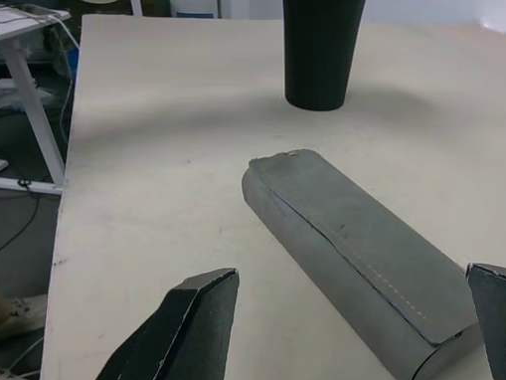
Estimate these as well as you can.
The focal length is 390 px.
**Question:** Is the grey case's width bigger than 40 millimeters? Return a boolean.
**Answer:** true

